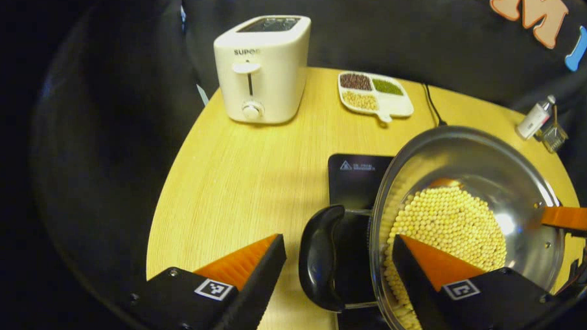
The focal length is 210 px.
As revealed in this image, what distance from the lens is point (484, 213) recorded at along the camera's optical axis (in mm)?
162

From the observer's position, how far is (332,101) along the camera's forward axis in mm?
366

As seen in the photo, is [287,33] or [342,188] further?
[287,33]

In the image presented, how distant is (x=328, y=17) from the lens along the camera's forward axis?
1.079 ft

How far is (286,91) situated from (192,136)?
0.173 meters

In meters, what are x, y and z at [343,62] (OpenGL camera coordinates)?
(0.108, 0.277, -0.426)

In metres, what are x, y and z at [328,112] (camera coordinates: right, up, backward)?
(0.058, 0.103, -0.346)

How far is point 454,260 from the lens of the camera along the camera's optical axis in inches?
3.23

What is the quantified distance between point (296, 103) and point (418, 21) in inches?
13.56

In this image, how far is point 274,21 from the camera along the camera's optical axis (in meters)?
0.316

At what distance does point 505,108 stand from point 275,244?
81.5 centimetres

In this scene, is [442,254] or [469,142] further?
[469,142]

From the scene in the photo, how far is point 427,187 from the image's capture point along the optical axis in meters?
0.190

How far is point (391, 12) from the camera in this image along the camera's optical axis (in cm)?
28.2

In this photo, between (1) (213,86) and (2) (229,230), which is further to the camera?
(1) (213,86)

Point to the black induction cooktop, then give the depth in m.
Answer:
[356, 177], 0.211 m

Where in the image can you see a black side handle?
[319,258]

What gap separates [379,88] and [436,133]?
0.270m

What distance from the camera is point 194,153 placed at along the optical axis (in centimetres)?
29.3
